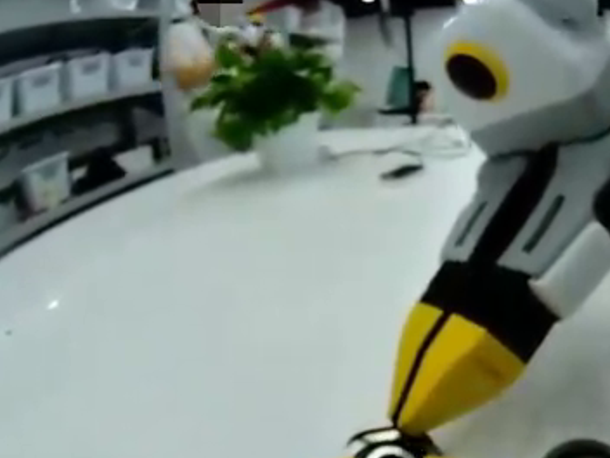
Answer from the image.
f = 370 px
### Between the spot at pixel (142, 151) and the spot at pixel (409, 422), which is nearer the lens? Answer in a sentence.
The spot at pixel (409, 422) is nearer.

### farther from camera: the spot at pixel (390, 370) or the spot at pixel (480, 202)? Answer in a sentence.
It's the spot at pixel (390, 370).

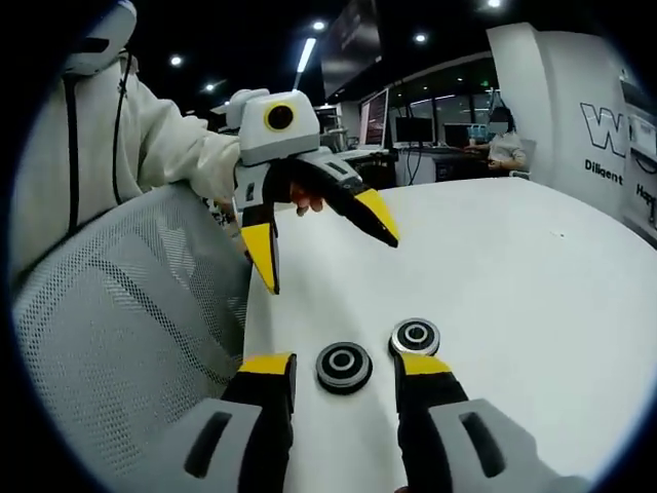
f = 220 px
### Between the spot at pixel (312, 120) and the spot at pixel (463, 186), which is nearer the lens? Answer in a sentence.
The spot at pixel (312, 120) is nearer.

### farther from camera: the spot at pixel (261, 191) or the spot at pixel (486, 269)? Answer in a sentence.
It's the spot at pixel (486, 269).

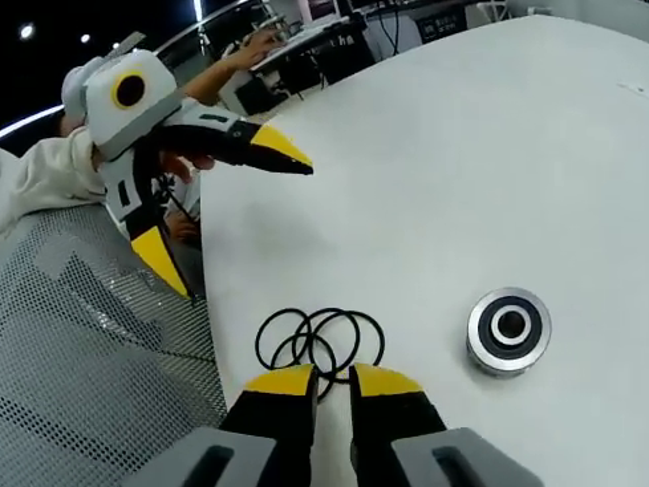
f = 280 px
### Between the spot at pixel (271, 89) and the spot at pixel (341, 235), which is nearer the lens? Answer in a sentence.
The spot at pixel (341, 235) is nearer.

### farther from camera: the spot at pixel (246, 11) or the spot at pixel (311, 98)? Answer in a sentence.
It's the spot at pixel (246, 11).

